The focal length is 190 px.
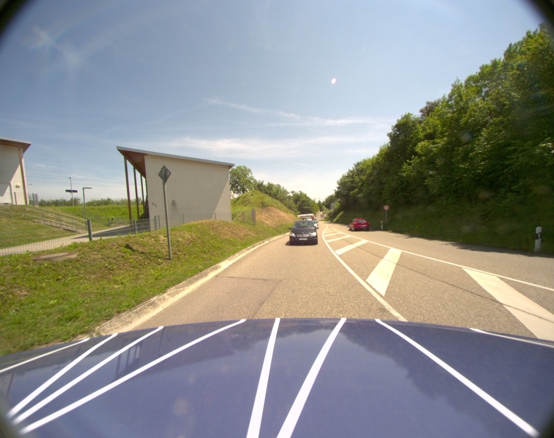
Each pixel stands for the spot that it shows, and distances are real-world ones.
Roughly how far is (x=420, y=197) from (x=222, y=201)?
2044 cm

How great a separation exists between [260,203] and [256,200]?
1189 mm

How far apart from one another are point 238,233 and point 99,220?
28.9 m

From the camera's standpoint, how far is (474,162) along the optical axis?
513 inches

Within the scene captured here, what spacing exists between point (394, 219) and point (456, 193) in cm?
831

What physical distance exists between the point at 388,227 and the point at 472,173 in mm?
10597

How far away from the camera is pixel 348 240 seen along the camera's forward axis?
15.4 metres

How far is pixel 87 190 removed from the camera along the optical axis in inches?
778

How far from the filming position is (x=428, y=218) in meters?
16.9

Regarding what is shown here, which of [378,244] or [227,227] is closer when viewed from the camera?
[378,244]

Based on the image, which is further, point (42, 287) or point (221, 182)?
point (221, 182)

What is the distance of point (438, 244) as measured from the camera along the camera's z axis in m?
11.8

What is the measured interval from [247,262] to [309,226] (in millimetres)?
7699

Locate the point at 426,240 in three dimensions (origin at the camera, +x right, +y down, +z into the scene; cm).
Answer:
(1045, 140, 1375)

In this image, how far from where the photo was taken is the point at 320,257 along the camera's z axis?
907 cm

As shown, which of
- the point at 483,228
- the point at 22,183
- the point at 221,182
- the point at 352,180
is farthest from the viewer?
the point at 352,180

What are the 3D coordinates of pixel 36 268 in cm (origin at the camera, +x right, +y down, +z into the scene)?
(-523, 101, 421)

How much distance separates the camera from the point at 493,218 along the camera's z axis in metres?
11.4

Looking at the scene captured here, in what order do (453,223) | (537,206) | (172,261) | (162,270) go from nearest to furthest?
1. (162,270)
2. (172,261)
3. (537,206)
4. (453,223)

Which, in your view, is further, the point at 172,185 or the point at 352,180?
the point at 352,180

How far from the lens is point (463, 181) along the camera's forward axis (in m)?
13.4

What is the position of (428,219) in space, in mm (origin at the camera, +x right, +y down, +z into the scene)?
(13050, -186, 16912)

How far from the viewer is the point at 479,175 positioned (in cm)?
1180
